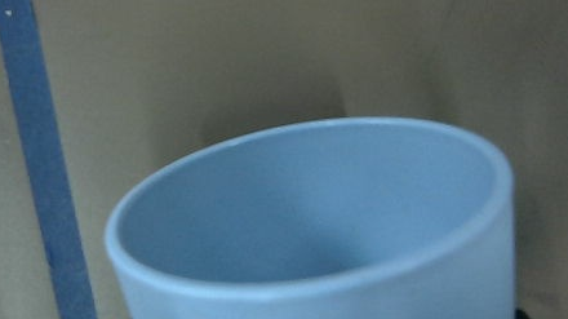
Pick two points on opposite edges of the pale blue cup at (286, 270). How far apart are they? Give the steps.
Real size ≈ 8.0 cm
Opposite edges: (115, 270), (513, 270)
Size in pixels = 513 − 115 = 398 px
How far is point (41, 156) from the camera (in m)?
0.158
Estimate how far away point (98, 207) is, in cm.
16.2
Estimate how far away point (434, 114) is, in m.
0.164
